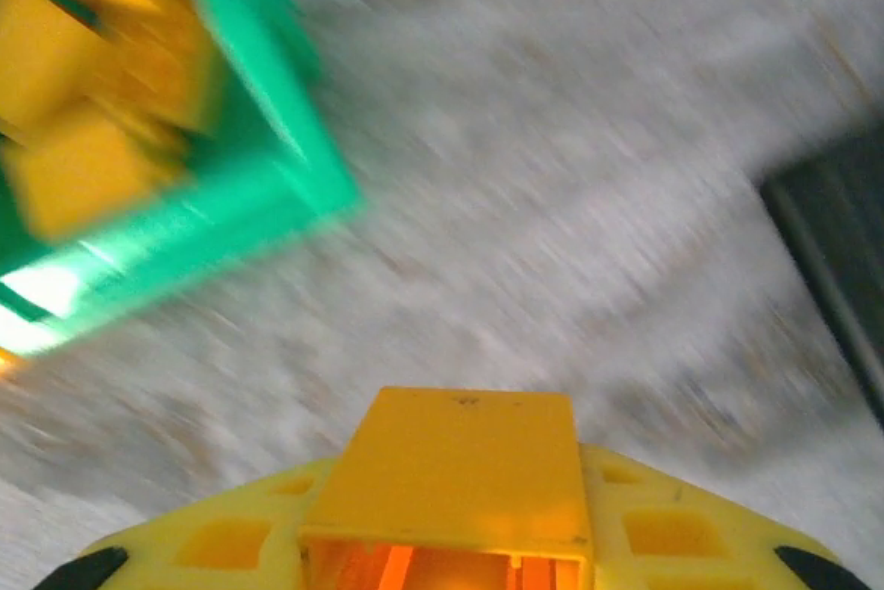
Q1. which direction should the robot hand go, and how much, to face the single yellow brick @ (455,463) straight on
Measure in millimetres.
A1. About 1 millimeter right and 18 millimeters up.

